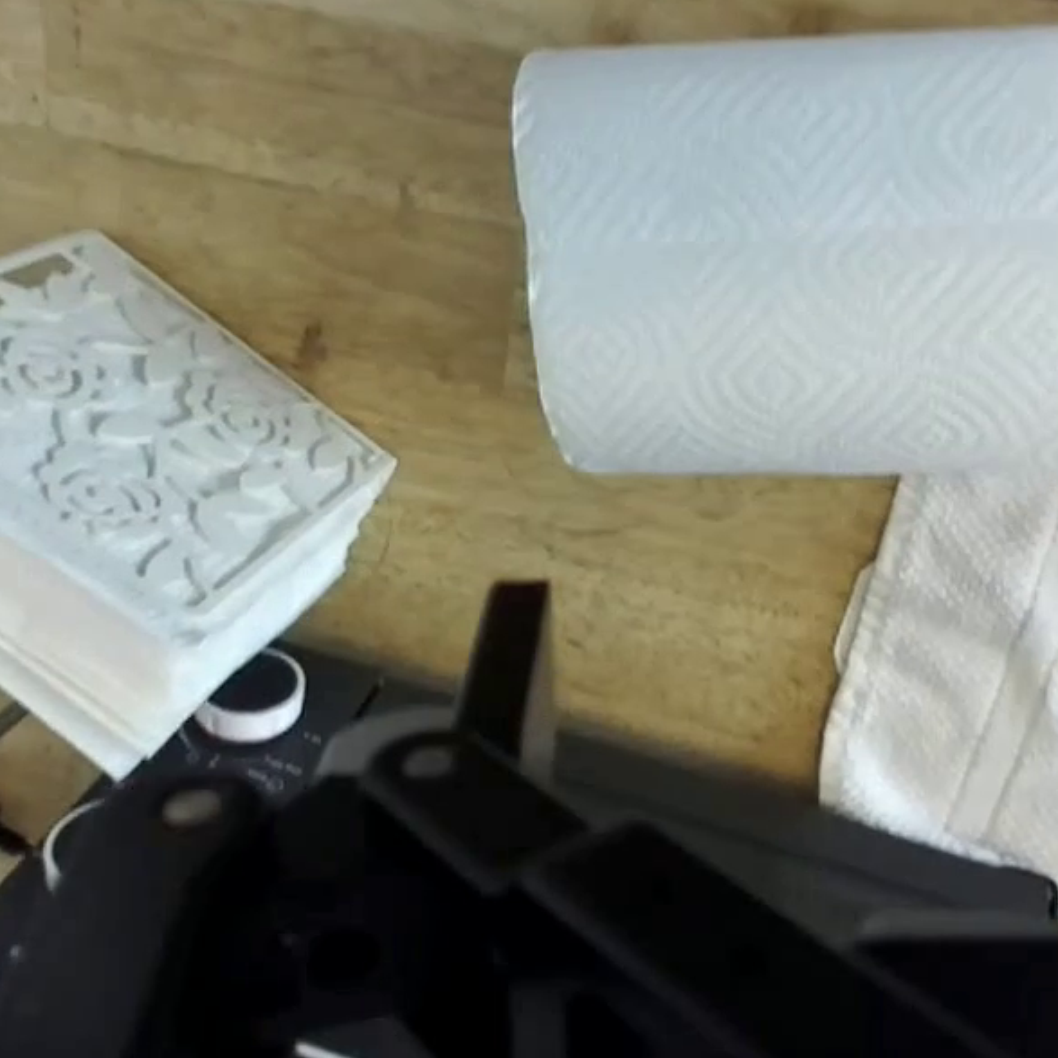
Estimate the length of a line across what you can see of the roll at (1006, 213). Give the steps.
Real span ≈ 13.4 cm
Edges: (998, 31), (1019, 470)
Span in pixels = √((1019 - 998)² + (470 - 31)²) = 440 px
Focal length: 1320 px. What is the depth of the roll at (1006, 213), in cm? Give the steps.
Distance from the camera = focal length × real span / span in pixels = 1320 × 13.4 / 440 = 40.2 cm
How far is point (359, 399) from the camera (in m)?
0.547
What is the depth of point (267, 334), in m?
0.549
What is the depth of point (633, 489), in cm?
52.5
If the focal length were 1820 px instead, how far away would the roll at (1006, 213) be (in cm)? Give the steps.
Distance from the camera = focal length × real span / span in pixels = 1820 × 13.4 / 440 = 55.4 cm
